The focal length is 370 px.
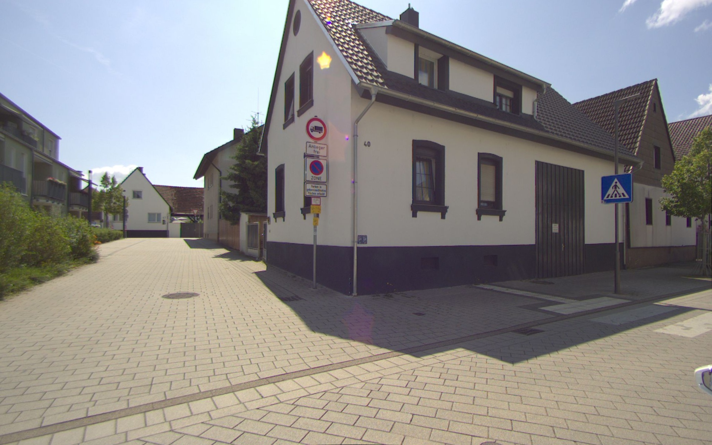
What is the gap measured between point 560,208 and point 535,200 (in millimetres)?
1740

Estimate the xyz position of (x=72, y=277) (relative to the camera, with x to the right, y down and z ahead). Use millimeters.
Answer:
(-8093, 1421, 10326)

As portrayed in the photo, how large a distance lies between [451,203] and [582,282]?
5120 mm

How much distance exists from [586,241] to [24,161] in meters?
30.1

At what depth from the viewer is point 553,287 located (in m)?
10.4

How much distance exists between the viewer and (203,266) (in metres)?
13.6

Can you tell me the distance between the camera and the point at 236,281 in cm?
1030

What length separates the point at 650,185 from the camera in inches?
738

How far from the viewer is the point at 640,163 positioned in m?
18.1

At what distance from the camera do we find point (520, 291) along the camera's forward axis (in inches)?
376

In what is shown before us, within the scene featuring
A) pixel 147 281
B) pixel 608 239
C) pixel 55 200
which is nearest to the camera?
pixel 147 281

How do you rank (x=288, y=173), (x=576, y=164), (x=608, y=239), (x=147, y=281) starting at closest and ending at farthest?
(x=147, y=281)
(x=288, y=173)
(x=576, y=164)
(x=608, y=239)

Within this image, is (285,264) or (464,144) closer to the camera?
(464,144)

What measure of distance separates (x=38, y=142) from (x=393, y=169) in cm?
3192

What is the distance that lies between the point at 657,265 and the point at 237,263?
1960cm

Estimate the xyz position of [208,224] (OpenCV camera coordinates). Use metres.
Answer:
(-14.29, -0.07, 34.71)

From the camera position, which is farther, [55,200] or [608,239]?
[55,200]

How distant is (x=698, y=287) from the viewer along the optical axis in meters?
10.9

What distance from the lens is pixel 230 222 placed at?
69.5ft

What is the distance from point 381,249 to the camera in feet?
29.5

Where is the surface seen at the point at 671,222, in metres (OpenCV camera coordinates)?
(17.80, -0.16, 20.75)

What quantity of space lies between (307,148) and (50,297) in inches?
253

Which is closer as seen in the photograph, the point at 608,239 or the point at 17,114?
the point at 608,239
